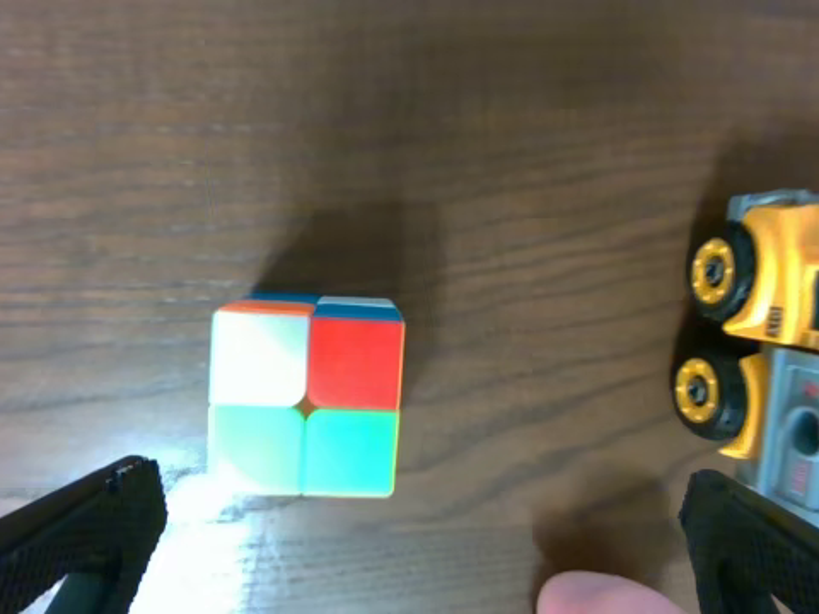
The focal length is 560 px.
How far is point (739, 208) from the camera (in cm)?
18.2
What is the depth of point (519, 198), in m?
0.197
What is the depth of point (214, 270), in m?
0.189
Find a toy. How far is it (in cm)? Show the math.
Position in the image: (307, 350)
Opposite edges: (210, 391), (398, 399)
Size in the image = √((398 − 210)² + (399 − 391)²) = 188 px
Physical size ≈ 4.9 cm
Depth = focal length × physical size / size in the image = 560 × 4.9 / 188 = 14.6 cm
